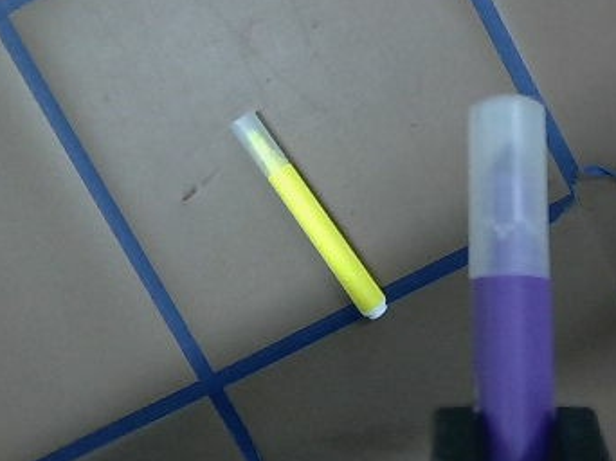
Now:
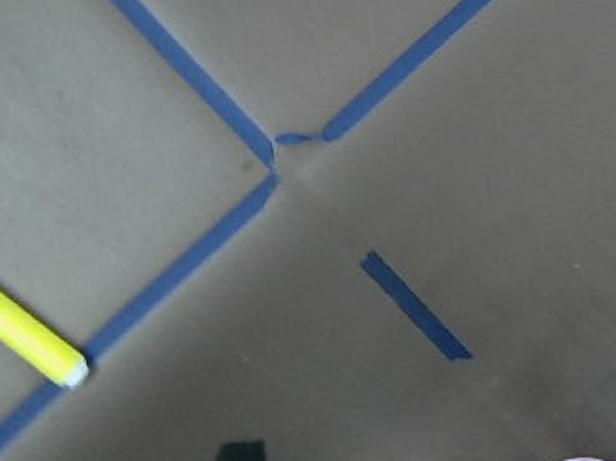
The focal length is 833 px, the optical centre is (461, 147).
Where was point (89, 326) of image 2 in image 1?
[394, 274]
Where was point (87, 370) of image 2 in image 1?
[385, 308]
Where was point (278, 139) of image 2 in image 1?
[585, 169]
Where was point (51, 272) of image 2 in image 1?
[377, 224]
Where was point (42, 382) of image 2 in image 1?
[348, 306]
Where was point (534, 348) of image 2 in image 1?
out of view
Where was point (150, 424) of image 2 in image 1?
[420, 363]
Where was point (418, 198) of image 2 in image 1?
out of view
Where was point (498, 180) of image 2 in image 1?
out of view
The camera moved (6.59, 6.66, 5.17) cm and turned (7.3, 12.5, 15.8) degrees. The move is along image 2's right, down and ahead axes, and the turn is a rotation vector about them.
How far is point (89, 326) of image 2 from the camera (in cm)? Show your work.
Same point in image 1: (394, 274)
Lens distortion: small
Corrected for the turn = (394, 274) rotated by (-7.3, -12.5, -15.8) degrees = (258, 432)
Shift in x = 258 − 89 = 169 px
Pixels from centre = 258 − 461 = -203 px
Depth = (focal length × move right − pixels from centre × move ahead) / shift = (833 × 6.59 − (-203) × 5.17) / 169 = (5489.47 − (-1049.51)) / 169 = 6538.98 / 169 = 38.7 cm
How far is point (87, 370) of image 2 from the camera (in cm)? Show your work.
Same point in image 1: (385, 308)
Lens distortion: small
Corrected for the turn = (385, 308) rotated by (-7.3, -12.5, -15.8) degrees = (258, 472)
Shift in x = 258 − 87 = 171 px
Pixels from centre = 258 − 461 = -203 px
Depth = (focal length × move right − pixels from centre × move ahead) / shift = (833 × 6.59 − (-203) × 5.17) / 171 = (5489.47 − (-1049.51)) / 171 = 6538.98 / 171 = 38.2 cm
